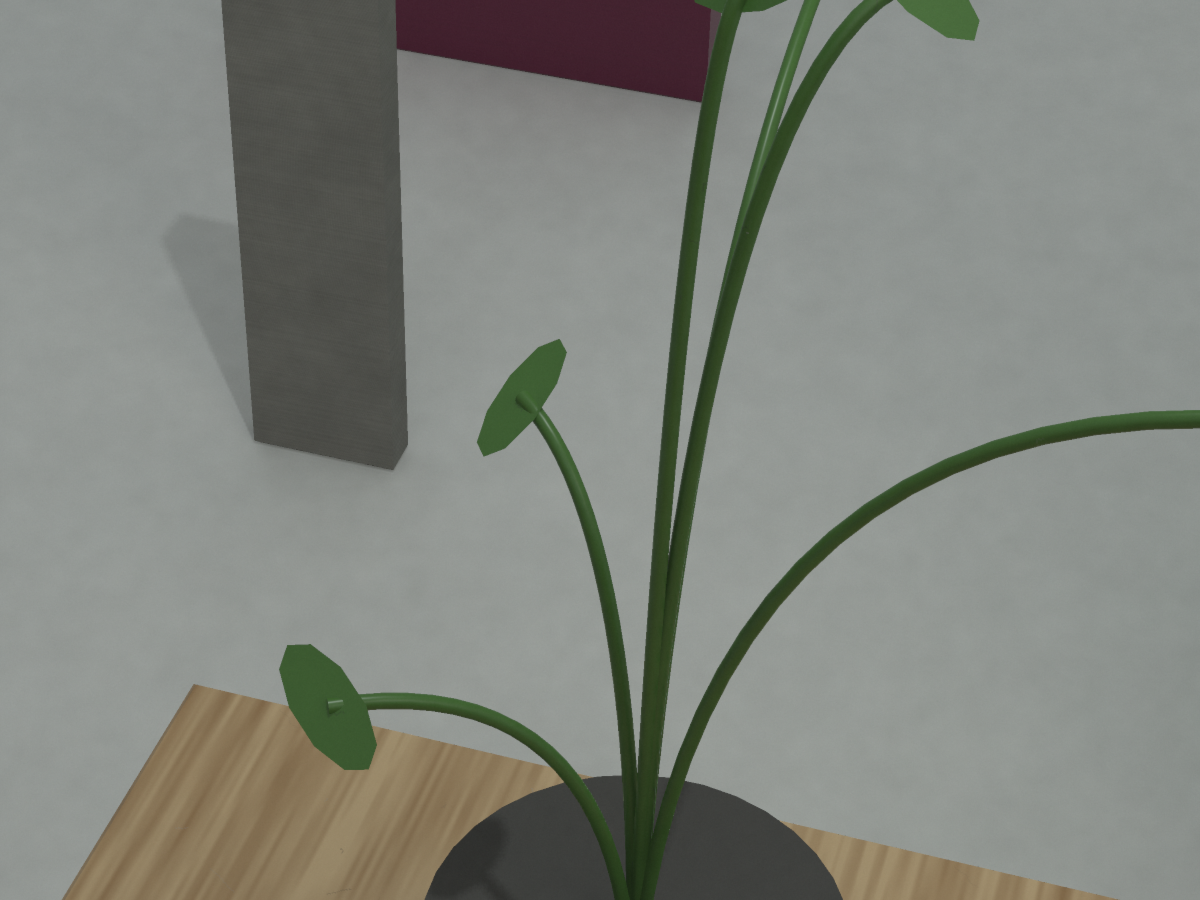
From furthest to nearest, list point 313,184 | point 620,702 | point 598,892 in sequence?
1. point 313,184
2. point 598,892
3. point 620,702

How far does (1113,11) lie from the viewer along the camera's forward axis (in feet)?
9.604

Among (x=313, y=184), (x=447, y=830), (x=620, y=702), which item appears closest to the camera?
(x=620, y=702)

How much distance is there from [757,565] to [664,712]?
1513mm

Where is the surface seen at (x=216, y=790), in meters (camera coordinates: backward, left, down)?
(-0.894, 0.130, 0.115)

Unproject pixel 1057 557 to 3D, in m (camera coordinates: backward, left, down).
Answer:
(-2.202, -0.381, 0.090)

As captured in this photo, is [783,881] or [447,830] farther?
[447,830]

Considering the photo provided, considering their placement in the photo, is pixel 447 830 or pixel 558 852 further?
pixel 447 830

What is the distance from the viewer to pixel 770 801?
1976mm

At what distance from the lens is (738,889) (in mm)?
725

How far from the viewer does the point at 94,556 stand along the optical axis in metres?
2.175

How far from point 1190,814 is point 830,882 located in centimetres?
131.3

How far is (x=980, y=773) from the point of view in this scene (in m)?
2.004

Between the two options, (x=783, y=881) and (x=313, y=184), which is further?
(x=313, y=184)

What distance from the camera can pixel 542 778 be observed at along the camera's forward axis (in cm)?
90.2

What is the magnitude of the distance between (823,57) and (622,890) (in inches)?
9.62

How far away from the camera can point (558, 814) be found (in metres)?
0.745

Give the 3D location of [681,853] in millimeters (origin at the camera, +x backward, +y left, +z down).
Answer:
(-735, -23, 112)

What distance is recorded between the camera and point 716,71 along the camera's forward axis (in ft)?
1.821

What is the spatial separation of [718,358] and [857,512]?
0.047 metres

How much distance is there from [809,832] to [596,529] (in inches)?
10.48

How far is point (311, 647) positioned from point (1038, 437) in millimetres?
184

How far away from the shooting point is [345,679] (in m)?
0.632
